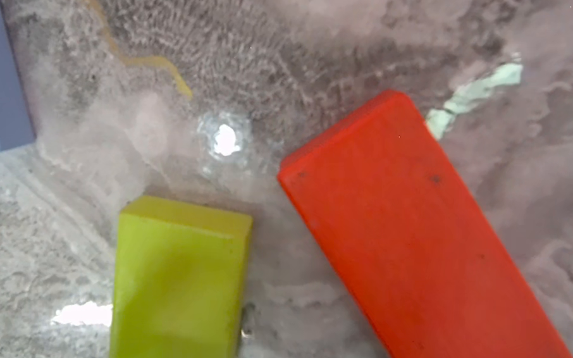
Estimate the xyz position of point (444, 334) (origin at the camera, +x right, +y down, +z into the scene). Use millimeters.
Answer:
(30, 29, 97)

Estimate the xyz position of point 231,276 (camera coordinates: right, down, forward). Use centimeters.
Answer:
(-1.3, 2.0, 9.6)

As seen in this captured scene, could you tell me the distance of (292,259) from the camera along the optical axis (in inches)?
4.36

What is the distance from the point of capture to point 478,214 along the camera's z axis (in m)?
0.091

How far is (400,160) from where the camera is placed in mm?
89

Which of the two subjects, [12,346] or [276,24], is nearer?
[276,24]

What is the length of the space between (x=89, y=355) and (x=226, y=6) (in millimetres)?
99

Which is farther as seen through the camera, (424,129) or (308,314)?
(308,314)

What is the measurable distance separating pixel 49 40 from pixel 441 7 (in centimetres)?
9.3

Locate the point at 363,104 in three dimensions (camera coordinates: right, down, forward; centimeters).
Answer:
(1.6, -1.6, 10.1)

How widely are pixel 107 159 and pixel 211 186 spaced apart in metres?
0.028

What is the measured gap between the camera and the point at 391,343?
3.87 inches

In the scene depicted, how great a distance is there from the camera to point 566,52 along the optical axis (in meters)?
0.097

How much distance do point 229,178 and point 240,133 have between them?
0.011m

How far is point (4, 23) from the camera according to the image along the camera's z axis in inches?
3.78

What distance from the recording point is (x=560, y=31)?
3.79 inches

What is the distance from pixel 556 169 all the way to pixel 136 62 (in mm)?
96

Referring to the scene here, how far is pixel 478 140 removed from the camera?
0.335 feet

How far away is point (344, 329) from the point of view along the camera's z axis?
0.375ft

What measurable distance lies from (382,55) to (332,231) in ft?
0.123
